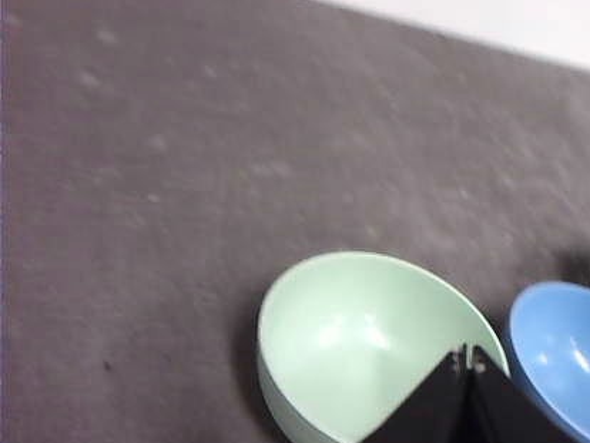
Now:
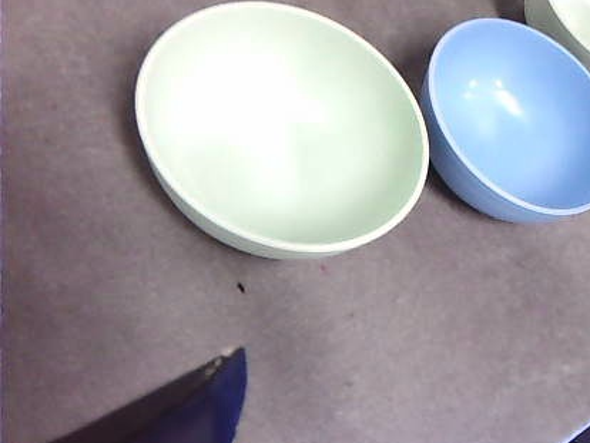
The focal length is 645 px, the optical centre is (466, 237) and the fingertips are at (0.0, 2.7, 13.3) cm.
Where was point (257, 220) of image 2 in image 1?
[345, 426]
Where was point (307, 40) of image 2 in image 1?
[404, 287]
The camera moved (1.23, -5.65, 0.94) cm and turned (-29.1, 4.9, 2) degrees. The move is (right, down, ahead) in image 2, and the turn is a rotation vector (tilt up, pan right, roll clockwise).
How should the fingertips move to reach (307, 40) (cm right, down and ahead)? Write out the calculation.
Match in image 1: (404, 287)
Lens distortion: small
With the camera's turn undone = (404, 287) rotated by (29.1, -4.9, -2) degrees = (333, -57)
Parallax in y = -57 - 40 = -97 px
Pixels from centre = -57 - 237 = -294 px
Depth = (focal length × move down - pixels from centre × move ahead) / parallax = (645 × (-5.65) - (-294) × 0.94) / (-97) = (-3644.25 - (-276.36)) / (-97) = -3367.89 / (-97) = 34.7 cm
Right of the camera = (x - centre x) × depth / focal length = (307 - 466) × 34.7 / 645 = -8.6 cm
Down from the camera = (y - centre y) × depth / focal length = (40 - 237) × 34.7 / 645 = -10.6 cm
Offset = (right, down, depth) - fingertips = (-8.6, -10.6, 34.7) - (0.0, 2.7, 13.3) = (-8.6, -13.3, 21.4) cm
Is that point where the fingertips would close? no
